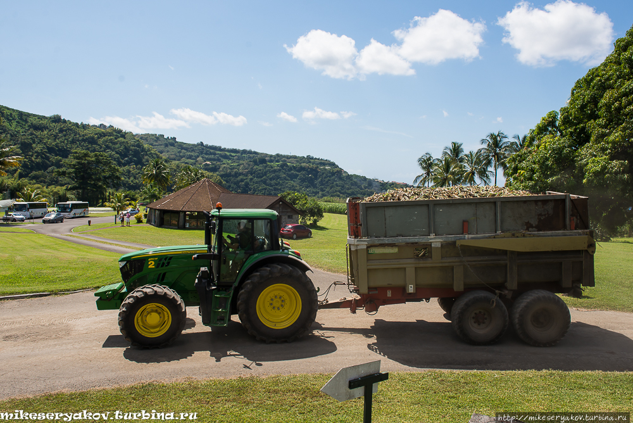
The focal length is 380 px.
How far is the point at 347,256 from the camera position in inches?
349

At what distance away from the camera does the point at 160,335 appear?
7.44 meters

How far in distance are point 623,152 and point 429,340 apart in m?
13.3

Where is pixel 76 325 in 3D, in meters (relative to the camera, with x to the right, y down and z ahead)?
(-5.76, 2.73, 9.04)

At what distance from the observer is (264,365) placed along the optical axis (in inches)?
271

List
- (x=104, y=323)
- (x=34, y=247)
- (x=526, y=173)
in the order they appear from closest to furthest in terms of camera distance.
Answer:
1. (x=104, y=323)
2. (x=526, y=173)
3. (x=34, y=247)

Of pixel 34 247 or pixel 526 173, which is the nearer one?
pixel 526 173

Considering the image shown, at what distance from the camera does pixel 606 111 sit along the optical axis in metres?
16.1

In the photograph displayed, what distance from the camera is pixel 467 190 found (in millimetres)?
8406

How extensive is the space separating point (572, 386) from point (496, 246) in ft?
8.69

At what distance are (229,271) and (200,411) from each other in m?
3.22

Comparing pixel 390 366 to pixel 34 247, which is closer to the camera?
pixel 390 366

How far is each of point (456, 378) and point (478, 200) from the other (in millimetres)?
3445

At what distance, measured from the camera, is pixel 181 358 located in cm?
713

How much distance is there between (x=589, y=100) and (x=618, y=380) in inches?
616

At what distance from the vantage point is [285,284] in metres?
7.80

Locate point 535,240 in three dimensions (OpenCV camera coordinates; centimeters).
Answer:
(436, 59, 750)

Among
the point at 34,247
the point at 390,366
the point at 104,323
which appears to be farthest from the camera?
the point at 34,247

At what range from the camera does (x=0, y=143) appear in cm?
4741

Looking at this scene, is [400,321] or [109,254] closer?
[400,321]

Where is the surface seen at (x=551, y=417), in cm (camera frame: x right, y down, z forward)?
(313, 275, 502)

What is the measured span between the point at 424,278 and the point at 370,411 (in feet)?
15.2

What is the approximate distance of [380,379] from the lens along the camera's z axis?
3732 mm
